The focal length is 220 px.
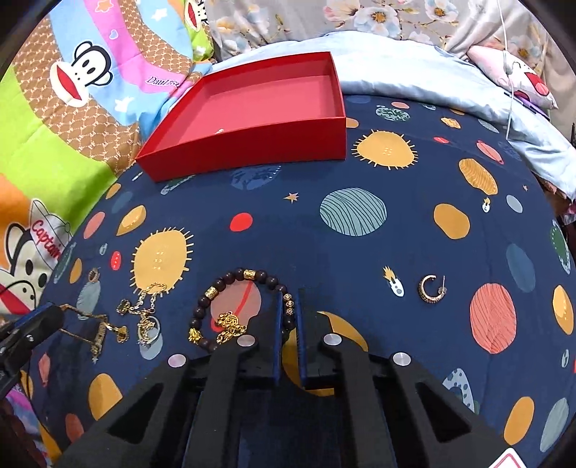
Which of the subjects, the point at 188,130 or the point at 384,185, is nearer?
the point at 384,185

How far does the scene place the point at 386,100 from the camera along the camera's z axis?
291mm

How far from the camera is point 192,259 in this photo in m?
0.160

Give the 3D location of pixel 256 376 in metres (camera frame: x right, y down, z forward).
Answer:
(-0.011, 0.044, 0.062)

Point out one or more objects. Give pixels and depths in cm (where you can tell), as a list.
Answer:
- dark bead bracelet (234, 306)
- red tray (252, 108): 28.5 cm

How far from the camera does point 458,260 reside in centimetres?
12.0

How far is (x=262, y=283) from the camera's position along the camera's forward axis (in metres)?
0.139

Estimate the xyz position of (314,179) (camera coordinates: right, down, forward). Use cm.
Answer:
(2.2, -5.4, 18.7)

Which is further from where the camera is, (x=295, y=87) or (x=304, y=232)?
(x=295, y=87)

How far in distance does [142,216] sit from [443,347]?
0.946 feet

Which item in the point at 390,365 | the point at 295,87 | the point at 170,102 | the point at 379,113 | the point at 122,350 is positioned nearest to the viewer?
the point at 390,365

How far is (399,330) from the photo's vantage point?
10.5cm

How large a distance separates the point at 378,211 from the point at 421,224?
1.33 inches

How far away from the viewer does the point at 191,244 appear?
0.168 meters

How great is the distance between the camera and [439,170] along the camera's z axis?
0.173m

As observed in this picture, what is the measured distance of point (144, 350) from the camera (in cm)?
12.0

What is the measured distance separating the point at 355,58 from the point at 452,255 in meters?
0.593

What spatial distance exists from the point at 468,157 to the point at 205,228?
290 millimetres
